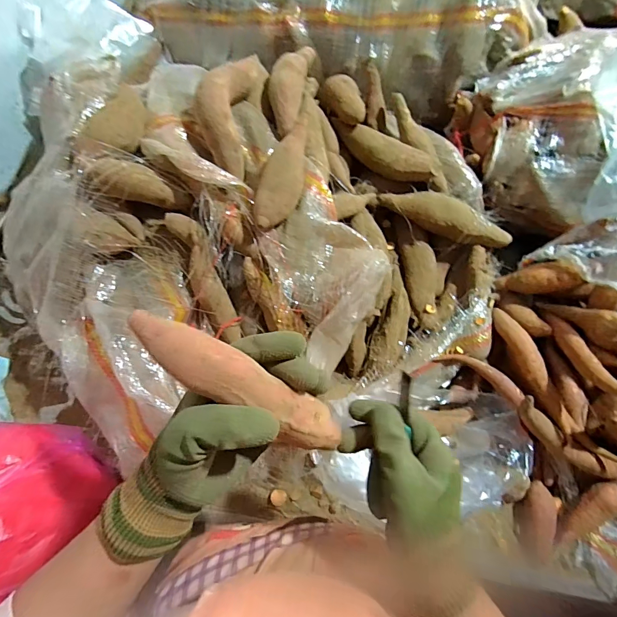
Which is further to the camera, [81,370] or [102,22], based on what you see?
[102,22]

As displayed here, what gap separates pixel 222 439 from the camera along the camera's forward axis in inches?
9.82

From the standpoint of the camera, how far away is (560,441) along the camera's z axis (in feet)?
1.479

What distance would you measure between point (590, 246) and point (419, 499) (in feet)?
1.315

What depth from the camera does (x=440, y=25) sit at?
1.928ft

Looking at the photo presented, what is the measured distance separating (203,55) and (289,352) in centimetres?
61.0

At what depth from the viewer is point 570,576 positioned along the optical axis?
469mm

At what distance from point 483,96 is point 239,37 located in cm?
40.4

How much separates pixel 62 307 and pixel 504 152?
631 millimetres

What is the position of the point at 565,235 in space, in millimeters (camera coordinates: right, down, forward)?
(348, -98, 512)

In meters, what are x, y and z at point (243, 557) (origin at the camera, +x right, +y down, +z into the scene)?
(-0.061, 0.234, 0.351)

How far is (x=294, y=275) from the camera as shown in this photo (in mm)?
479

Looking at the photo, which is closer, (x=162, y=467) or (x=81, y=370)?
(x=162, y=467)

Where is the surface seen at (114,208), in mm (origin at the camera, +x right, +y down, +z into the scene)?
(-238, -122, 458)

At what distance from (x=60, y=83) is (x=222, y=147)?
22.6 centimetres

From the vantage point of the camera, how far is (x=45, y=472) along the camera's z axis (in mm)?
392

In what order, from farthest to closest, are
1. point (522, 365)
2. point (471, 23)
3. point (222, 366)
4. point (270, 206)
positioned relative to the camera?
point (471, 23)
point (522, 365)
point (270, 206)
point (222, 366)

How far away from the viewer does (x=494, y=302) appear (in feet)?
1.782

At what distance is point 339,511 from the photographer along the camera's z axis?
1.606 feet

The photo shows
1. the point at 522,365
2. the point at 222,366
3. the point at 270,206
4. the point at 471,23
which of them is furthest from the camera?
the point at 471,23

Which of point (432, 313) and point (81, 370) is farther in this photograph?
point (432, 313)

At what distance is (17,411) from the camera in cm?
51.9

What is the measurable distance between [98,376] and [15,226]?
0.234 m
